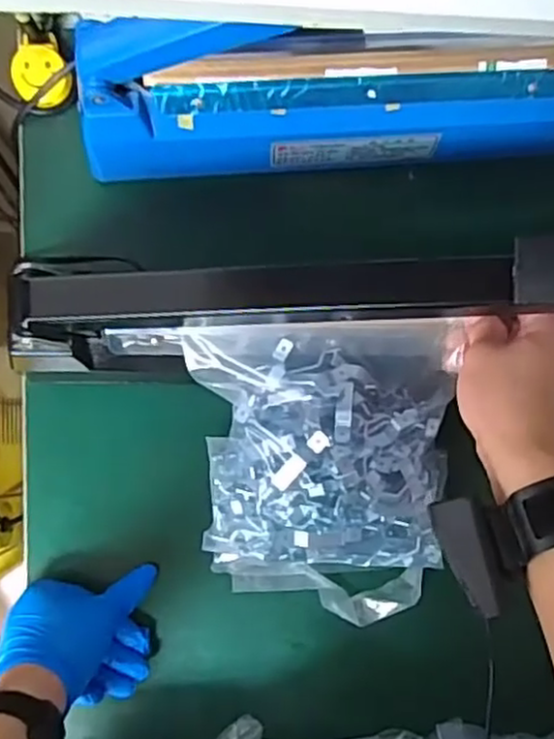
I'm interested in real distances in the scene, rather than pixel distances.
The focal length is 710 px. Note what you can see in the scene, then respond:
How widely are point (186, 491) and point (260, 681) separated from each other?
0.539 ft

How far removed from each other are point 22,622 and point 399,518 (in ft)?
0.890

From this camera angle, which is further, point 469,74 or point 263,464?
point 469,74

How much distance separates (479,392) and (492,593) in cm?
11.3

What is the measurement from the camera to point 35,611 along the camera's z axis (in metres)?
0.501

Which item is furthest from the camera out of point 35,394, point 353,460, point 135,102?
point 35,394

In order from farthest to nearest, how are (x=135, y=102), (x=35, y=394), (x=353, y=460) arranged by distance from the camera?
(x=35, y=394) > (x=135, y=102) > (x=353, y=460)

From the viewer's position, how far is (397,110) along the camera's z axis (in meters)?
0.532

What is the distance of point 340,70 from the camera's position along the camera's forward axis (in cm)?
51.3

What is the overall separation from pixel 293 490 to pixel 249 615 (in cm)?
15.9

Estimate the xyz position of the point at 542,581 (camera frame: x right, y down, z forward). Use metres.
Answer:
(0.143, 0.114, 0.362)

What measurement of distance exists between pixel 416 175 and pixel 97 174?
25.3cm

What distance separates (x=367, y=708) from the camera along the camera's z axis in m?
0.531

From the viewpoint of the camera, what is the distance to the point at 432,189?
59.6cm

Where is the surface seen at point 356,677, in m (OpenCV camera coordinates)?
(0.064, 0.243, 0.537)

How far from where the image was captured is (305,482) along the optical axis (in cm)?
45.7

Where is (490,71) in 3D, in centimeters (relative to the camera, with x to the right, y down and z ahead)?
(15.5, -21.2, 52.1)

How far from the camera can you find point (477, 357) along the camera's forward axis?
1.357 ft

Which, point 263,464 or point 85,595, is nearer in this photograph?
point 263,464

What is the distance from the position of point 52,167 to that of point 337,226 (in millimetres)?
229

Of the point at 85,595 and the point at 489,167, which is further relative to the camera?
the point at 489,167

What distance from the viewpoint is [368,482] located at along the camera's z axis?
45.9 centimetres

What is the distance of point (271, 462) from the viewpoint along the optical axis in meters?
0.453
